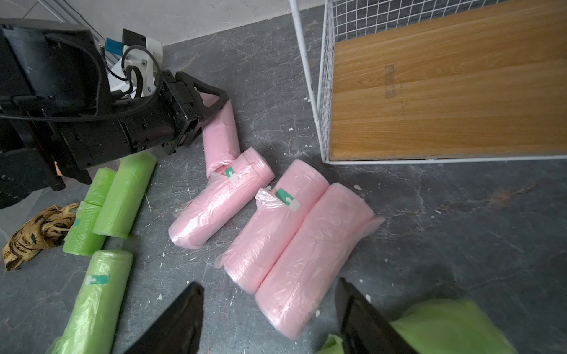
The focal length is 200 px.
- If they were matching objects, which would take up fewer pixels in this wrist-camera shot, the green roll near 119,211 or the pink roll near 255,251?
= the green roll
- Starting above the green roll near 119,211, does the gripper need to move right in the image to reach the pink roll near 255,251?
= yes
- If you ran a tape measure from the lens to each object, which of the green roll near 119,211 or the pink roll near 255,251 would give the smaller reading?
= the pink roll
- To crop away whatever lies beyond the pink roll near 255,251, on the side opposite the green roll near 119,211, which edge of the image would you trim, left or right?
= right
